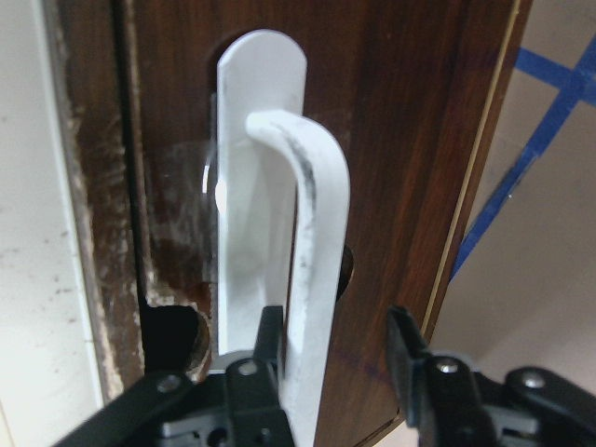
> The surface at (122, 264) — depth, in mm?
123 mm
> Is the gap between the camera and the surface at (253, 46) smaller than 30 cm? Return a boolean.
True
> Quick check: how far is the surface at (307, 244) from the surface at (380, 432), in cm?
25.2 cm
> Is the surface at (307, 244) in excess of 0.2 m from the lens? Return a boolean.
False
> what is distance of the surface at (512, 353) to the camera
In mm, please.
255 mm
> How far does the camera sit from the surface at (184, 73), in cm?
11.0 cm
